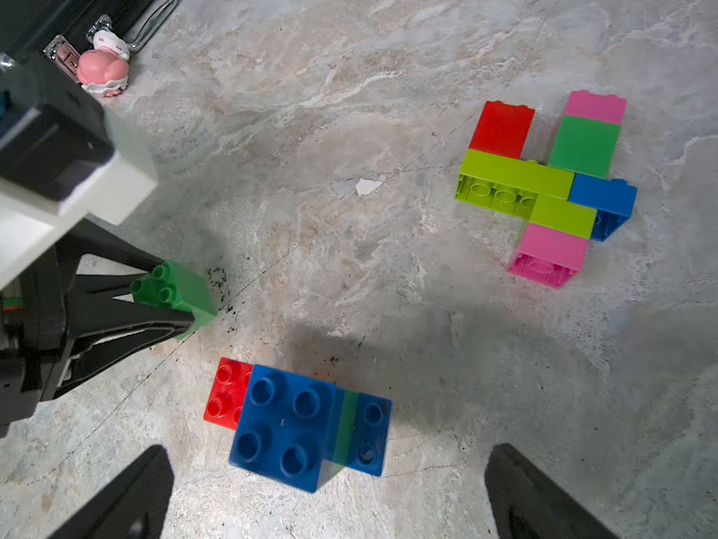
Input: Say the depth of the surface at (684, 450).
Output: 20.3 centimetres
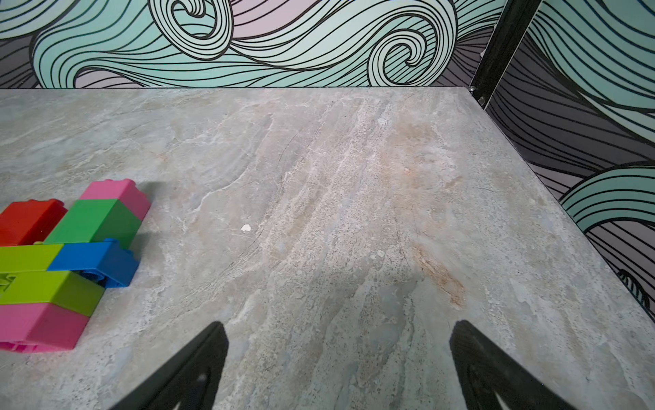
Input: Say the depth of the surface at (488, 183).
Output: 26.9 centimetres
